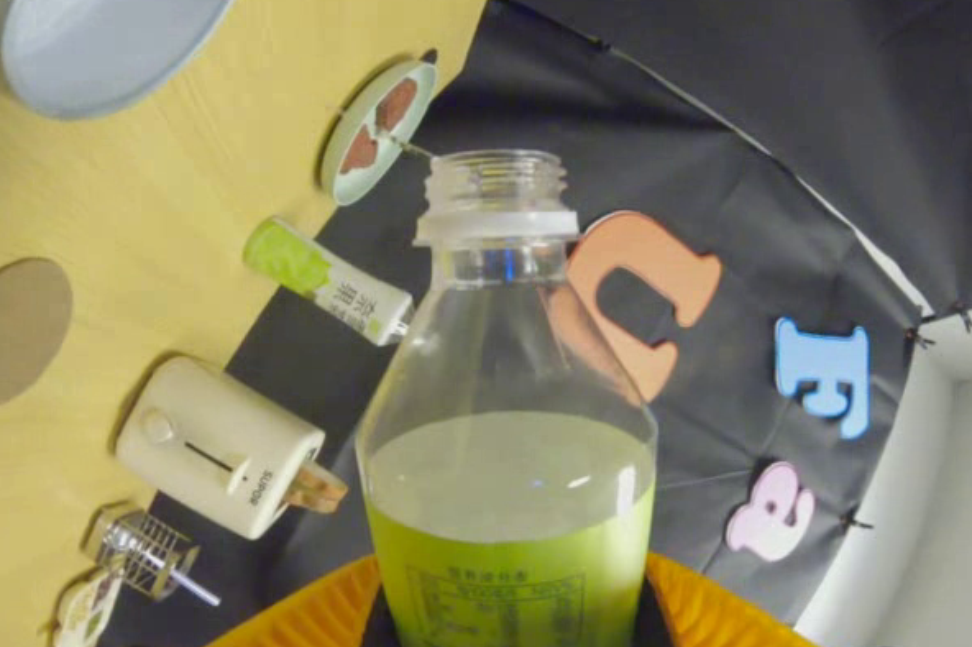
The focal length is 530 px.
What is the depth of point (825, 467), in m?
1.090
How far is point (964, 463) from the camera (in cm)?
171.2
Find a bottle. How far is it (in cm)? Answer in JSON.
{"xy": [504, 439], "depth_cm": 9.6}
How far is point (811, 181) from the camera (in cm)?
101.3
